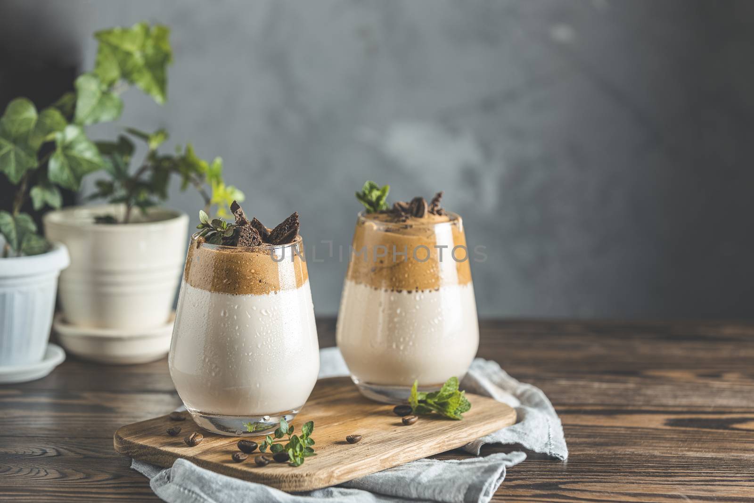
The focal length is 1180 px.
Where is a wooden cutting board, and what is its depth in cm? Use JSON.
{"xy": [327, 434], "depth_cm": 71.6}
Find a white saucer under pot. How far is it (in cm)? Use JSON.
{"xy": [115, 342], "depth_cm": 89.7}
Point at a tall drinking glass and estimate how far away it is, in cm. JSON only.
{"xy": [243, 335], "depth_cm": 68.0}
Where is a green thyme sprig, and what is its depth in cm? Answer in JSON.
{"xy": [292, 443], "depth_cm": 67.0}
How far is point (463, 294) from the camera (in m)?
0.774
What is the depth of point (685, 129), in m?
1.208
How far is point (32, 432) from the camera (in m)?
0.753
